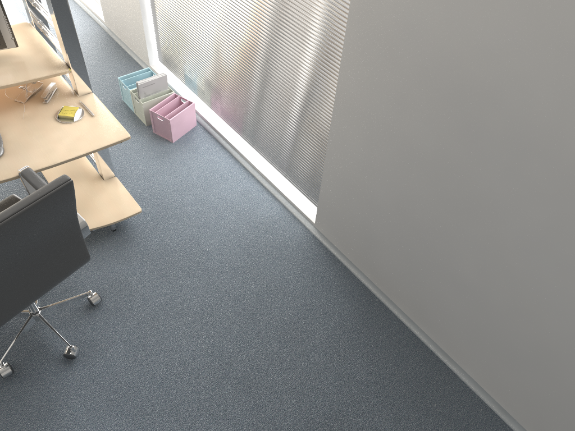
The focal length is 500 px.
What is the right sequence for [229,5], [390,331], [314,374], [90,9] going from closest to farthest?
[314,374]
[390,331]
[229,5]
[90,9]

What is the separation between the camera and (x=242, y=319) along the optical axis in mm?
2548

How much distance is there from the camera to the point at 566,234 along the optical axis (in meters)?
1.63

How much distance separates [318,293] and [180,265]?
773mm

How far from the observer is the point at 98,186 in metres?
2.91

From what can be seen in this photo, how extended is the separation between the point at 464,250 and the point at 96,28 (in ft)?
12.3

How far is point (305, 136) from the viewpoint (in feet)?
8.97

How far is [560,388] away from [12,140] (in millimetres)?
2552

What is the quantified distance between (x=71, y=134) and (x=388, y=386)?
6.21 ft

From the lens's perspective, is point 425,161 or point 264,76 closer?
point 425,161

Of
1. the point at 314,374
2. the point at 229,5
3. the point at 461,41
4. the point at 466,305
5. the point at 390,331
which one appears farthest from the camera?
the point at 229,5

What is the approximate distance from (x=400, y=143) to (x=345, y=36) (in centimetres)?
50

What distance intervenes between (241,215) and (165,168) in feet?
2.09

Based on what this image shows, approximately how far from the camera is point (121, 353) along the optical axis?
2387 millimetres

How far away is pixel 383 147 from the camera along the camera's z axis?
2158 millimetres

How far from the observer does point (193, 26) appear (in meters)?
3.20

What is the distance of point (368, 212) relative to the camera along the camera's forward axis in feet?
8.08

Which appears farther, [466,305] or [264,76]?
[264,76]

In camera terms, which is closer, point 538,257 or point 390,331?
point 538,257

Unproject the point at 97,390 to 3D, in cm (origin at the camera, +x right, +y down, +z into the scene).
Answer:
(-86, 80, 226)

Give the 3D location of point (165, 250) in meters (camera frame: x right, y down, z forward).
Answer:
(-0.69, 0.19, 2.81)

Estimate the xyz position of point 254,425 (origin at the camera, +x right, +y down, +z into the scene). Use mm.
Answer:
(-148, 929, 2206)

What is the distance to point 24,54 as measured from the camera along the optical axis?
243 centimetres
